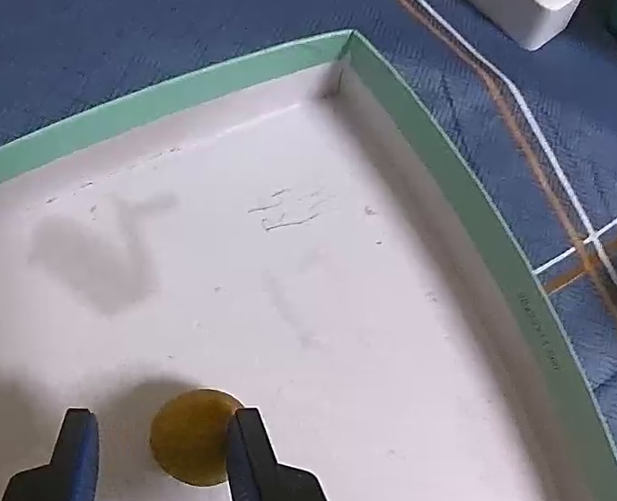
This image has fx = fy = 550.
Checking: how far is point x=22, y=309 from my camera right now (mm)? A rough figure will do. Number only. 152
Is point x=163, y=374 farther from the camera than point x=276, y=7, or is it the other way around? point x=276, y=7
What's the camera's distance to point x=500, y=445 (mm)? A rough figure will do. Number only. 158
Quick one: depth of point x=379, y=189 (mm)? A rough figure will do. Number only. 187
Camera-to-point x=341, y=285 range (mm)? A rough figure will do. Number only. 171
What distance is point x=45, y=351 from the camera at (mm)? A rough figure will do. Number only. 148
